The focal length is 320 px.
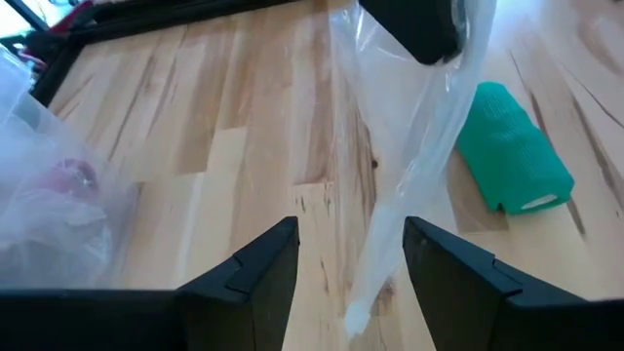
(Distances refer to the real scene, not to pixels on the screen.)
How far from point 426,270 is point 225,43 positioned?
0.44 metres

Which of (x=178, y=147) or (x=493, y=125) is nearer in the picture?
(x=493, y=125)

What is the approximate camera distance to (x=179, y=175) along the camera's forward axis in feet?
1.08

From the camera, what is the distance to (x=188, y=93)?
1.298ft

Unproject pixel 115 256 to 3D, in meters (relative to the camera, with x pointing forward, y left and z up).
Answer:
(0.290, 0.185, -0.073)

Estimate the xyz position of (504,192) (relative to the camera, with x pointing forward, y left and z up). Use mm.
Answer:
(227, -138, -10)

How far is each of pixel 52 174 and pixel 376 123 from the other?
0.28 metres

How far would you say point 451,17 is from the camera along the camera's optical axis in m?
0.10

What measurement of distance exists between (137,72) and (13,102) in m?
0.28

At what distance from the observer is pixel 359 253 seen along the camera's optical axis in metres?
0.25

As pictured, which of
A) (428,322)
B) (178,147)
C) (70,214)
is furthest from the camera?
(178,147)

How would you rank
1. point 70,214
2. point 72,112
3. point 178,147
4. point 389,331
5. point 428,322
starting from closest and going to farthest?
point 428,322 < point 389,331 < point 70,214 < point 178,147 < point 72,112

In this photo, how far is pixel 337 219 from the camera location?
0.27m

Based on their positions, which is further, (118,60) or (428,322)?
(118,60)

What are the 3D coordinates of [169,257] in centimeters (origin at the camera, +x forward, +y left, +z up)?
(28.2, 13.1, -7.1)

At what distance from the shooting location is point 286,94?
35.8 centimetres

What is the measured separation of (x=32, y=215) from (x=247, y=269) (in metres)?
0.25

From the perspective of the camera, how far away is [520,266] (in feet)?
0.73

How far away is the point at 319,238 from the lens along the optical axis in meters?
0.26

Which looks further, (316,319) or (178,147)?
(178,147)

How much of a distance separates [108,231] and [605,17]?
53.5 centimetres

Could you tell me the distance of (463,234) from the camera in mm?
241

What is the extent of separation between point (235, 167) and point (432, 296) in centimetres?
26.6
